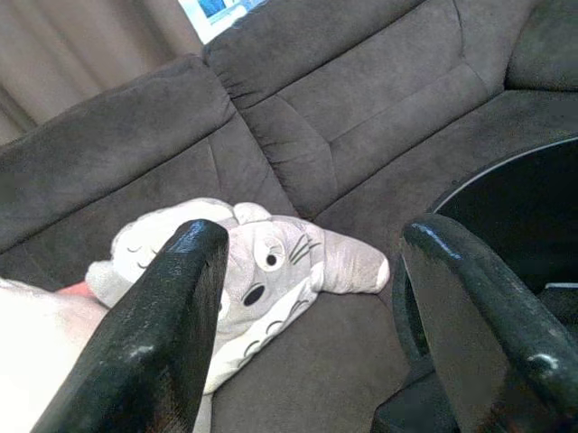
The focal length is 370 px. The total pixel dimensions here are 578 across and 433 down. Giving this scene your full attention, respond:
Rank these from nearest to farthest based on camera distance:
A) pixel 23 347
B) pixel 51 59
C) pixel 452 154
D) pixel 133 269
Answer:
pixel 23 347
pixel 133 269
pixel 452 154
pixel 51 59

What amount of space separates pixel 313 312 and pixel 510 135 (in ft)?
1.831

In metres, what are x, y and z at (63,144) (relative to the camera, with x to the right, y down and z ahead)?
(-0.506, -0.154, 0.807)

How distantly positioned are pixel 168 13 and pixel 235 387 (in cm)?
94.7

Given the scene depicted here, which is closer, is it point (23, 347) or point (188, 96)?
point (23, 347)

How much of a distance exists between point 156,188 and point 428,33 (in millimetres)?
747

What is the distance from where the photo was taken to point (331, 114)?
87.1 centimetres

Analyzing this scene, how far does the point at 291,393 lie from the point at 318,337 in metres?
0.095

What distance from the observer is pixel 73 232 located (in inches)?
32.28

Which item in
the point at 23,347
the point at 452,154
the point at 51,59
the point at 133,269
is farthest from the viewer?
the point at 51,59

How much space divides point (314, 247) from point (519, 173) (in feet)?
1.208

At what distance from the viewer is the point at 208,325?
0.082m

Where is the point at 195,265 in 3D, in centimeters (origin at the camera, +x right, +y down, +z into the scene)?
(-1.9, 1.0, 7.3)

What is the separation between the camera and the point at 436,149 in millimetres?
850

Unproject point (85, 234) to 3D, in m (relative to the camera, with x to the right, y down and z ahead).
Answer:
(-0.465, 0.045, 0.819)

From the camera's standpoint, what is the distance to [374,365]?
549mm

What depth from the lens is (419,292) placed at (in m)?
0.098

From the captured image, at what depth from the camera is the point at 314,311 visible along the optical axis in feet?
2.092

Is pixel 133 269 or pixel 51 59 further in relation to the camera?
pixel 51 59

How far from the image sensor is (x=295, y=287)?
609mm

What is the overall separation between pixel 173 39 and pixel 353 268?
0.825 m

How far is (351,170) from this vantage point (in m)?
0.882
